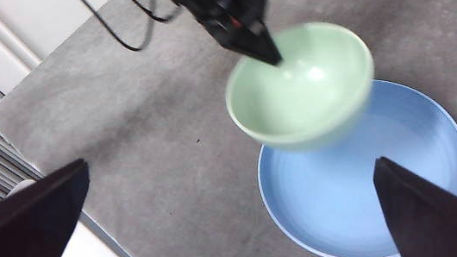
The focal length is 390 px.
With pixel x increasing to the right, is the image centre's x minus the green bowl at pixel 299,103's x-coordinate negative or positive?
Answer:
Negative
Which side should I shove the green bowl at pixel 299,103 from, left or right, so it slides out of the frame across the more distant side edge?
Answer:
Right
